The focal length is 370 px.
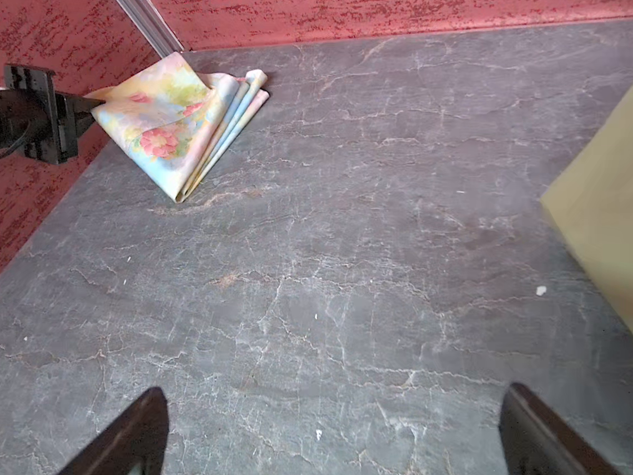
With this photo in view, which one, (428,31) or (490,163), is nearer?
(490,163)

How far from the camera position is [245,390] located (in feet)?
1.044

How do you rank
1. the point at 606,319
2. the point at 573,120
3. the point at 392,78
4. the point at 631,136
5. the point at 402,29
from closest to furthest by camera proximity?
the point at 631,136 < the point at 606,319 < the point at 573,120 < the point at 392,78 < the point at 402,29

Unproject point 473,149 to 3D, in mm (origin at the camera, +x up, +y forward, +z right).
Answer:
(77, 337, 146)

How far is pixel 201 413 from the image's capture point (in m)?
0.325

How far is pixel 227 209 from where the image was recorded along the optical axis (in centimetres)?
43.3

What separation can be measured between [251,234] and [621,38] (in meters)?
0.401

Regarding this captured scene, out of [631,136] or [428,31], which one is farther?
[428,31]

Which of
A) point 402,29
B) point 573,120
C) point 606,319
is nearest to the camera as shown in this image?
point 606,319

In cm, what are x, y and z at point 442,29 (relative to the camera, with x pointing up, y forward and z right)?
(24.5, 44.2, 15.9)

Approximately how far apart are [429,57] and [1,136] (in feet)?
1.523

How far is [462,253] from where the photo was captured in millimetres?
296

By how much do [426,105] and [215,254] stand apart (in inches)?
10.62

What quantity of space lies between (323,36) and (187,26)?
296mm

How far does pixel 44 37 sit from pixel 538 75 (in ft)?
2.299

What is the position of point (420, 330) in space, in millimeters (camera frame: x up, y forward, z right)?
(-62, 283, 77)

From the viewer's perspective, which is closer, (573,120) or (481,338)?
(481,338)

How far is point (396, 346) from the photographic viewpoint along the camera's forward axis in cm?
28.5

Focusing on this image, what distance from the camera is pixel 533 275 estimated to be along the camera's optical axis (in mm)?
268

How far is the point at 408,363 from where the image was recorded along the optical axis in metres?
0.276

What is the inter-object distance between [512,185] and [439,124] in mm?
98

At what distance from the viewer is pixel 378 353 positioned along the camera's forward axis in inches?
11.34

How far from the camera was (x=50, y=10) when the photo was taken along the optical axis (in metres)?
0.571
